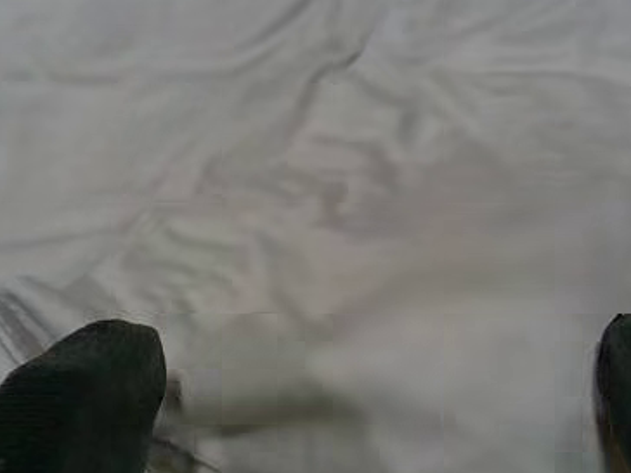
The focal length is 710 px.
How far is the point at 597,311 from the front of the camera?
0.110m

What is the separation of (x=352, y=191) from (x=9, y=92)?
0.121 meters

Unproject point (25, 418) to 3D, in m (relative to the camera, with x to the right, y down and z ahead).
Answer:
(-0.029, 0.018, 0.069)

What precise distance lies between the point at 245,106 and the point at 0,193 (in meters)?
0.073

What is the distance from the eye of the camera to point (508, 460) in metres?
0.096

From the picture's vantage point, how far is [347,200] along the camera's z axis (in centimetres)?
15.9

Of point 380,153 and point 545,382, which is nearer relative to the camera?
point 545,382

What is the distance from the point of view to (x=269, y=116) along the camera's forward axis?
0.649 feet

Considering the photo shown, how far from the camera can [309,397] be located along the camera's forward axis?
0.107 metres

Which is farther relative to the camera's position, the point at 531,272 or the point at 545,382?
the point at 531,272

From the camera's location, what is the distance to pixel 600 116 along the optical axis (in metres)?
0.153

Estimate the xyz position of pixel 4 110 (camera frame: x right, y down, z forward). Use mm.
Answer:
(-94, -38, 215)

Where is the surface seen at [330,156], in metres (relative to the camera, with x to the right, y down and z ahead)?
(0.004, -0.020, 0.177)

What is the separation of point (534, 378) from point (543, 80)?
9.2 cm

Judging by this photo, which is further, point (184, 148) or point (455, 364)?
point (184, 148)

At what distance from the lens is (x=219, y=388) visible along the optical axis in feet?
0.383

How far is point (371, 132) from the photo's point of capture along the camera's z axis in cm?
17.7

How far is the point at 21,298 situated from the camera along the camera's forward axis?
18.0 cm

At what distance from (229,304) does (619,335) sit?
7.6 centimetres

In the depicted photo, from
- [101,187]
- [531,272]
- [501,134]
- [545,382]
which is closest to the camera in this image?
[545,382]

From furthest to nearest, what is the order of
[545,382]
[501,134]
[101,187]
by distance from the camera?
[101,187], [501,134], [545,382]

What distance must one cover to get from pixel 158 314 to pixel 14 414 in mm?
84

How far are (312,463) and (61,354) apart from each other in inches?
1.63
